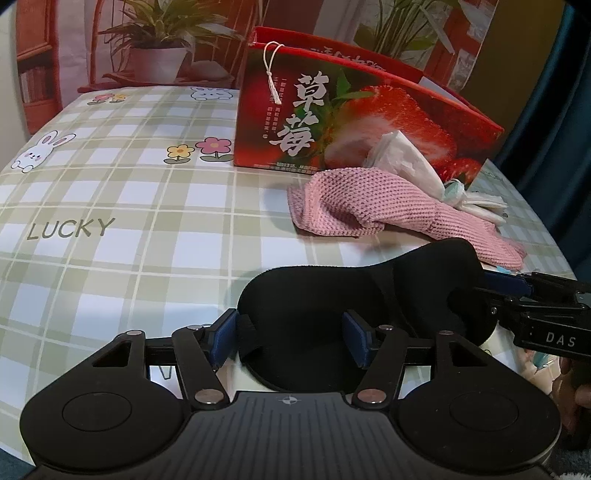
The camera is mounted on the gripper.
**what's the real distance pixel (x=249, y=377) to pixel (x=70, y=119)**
17.5 in

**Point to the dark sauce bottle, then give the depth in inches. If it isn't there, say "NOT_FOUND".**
NOT_FOUND

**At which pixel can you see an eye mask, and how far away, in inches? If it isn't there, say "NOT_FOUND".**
(x=332, y=314), 6.6 in

